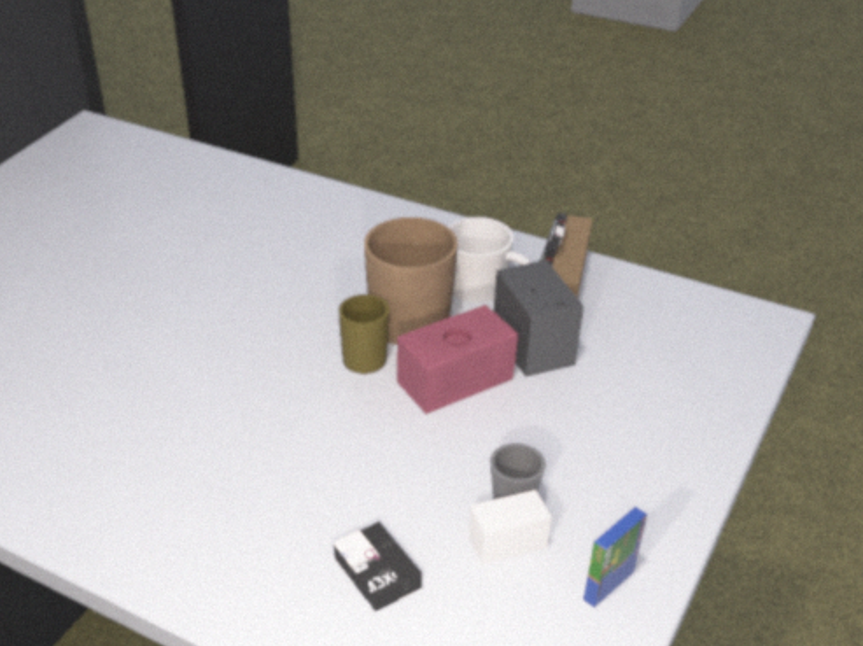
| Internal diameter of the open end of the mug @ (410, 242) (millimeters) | 86 mm |
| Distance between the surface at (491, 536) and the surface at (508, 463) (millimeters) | 91 mm |
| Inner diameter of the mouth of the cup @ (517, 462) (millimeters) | 40 mm |
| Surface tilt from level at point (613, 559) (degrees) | 90° |
